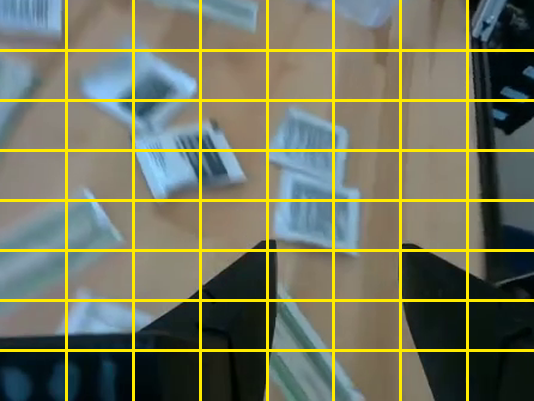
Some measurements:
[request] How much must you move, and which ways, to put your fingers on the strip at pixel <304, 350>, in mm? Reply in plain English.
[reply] About 12 mm left, 100 mm down and 74 mm forward.
